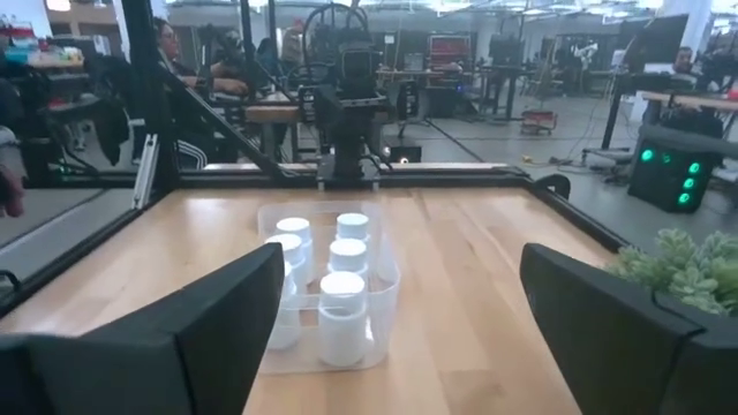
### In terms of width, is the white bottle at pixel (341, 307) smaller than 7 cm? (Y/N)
Y.

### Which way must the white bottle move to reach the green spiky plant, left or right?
Right.

